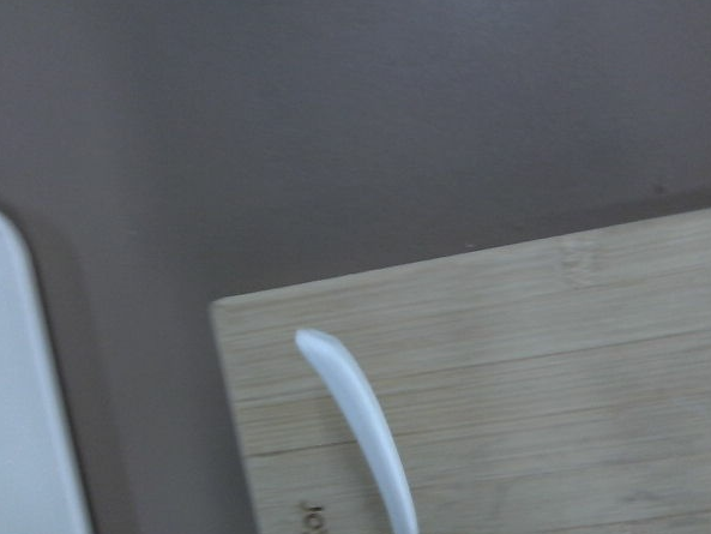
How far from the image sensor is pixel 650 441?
0.665ft

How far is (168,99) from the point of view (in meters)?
0.234

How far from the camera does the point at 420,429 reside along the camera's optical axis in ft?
0.701

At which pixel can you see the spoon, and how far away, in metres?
(368, 436), 0.203 metres

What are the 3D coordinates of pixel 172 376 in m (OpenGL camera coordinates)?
(-0.080, -0.048, -0.242)

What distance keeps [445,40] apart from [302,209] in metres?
0.088

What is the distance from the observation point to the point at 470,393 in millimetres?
210

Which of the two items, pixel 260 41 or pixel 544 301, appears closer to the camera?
pixel 544 301

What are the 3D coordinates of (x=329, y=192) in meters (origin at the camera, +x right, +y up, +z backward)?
(-0.011, 0.031, -0.229)

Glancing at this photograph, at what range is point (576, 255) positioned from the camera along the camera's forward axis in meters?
0.202

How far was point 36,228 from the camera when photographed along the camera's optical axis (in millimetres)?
246

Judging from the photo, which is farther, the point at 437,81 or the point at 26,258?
the point at 26,258

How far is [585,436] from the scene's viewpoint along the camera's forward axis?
0.206 metres

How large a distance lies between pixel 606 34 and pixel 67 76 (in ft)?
0.725

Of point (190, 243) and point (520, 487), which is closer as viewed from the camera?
point (520, 487)

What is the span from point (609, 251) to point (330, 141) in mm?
116

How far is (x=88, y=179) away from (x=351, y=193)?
11.5 cm

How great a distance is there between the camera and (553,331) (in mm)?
205
